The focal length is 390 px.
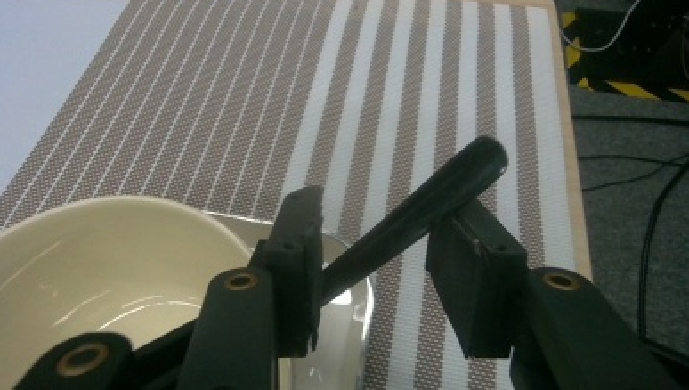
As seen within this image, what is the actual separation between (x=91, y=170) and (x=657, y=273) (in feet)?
3.47

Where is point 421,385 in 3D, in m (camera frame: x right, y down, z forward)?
(0.033, 0.081, 0.165)

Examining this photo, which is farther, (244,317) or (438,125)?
(438,125)

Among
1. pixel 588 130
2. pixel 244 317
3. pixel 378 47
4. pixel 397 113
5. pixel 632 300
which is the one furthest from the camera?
pixel 588 130

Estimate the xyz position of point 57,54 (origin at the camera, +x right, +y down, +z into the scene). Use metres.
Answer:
(-0.196, -0.096, 0.260)

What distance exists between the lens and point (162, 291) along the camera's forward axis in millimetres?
159

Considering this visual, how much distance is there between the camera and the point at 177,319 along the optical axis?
0.16m

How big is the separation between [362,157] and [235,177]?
7.1cm

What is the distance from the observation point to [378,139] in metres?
0.22

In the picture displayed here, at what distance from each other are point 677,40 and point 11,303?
62.62 inches

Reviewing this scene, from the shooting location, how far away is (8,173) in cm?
21.6

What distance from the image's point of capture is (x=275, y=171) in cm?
21.4

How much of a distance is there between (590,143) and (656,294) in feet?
1.29

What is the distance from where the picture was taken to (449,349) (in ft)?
0.56

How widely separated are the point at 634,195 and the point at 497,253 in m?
1.10

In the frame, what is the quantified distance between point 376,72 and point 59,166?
0.20 m

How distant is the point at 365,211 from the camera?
203mm

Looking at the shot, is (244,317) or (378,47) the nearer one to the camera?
(244,317)

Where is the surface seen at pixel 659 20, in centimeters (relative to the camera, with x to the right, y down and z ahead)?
(85.9, -47.6, 105.0)

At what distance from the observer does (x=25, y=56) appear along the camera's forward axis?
259mm

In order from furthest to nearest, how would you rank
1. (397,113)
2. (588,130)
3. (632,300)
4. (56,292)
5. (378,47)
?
(588,130) > (632,300) > (378,47) > (397,113) > (56,292)

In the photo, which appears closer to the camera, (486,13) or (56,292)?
(56,292)

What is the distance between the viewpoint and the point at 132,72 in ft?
0.82
